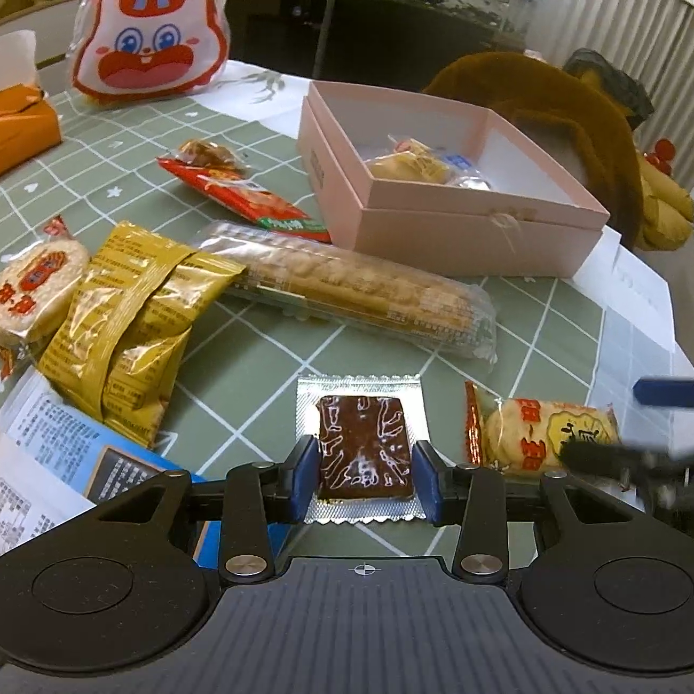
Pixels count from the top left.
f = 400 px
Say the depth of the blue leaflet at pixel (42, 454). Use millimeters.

About 119mm.

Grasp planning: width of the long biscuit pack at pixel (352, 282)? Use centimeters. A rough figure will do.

About 4cm.

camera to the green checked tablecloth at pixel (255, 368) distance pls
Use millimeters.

About 187mm.

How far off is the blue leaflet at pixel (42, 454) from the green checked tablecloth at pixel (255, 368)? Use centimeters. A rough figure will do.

About 11cm.

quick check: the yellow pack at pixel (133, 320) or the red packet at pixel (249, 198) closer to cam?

The yellow pack.

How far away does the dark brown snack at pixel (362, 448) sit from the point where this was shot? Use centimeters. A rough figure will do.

About 16cm.

